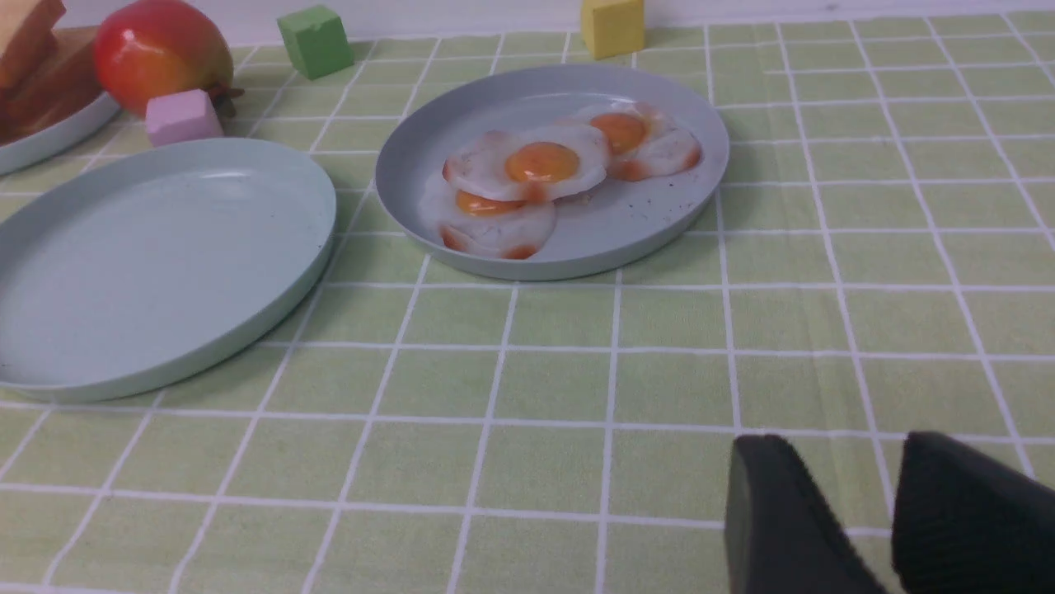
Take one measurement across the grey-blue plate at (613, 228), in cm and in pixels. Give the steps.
True span ≈ 18.3 cm
Edges: (380, 201), (728, 143)
Apparent span = √((728 - 380)² + (201 - 143)²) = 353 px
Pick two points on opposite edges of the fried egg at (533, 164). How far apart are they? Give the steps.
True span ≈ 8.7 cm
Edges: (442, 175), (610, 156)
Apparent span = √((610 - 442)² + (175 - 156)²) = 169 px
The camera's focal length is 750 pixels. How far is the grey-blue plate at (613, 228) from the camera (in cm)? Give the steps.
Distance = focal length × true span / apparent span = 750 × 18.3 / 353 = 38.9 cm
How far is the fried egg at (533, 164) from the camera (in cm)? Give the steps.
Distance = focal length × true span / apparent span = 750 × 8.7 / 169 = 38.6 cm
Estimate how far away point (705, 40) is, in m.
0.51
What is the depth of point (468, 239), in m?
0.36
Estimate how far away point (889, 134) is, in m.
0.41
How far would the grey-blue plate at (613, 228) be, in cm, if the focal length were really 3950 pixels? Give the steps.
Distance = focal length × true span / apparent span = 3950 × 18.3 / 353 = 204.8 cm
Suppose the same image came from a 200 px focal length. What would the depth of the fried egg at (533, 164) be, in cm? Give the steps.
Distance = focal length × true span / apparent span = 200 × 8.7 / 169 = 10.3 cm
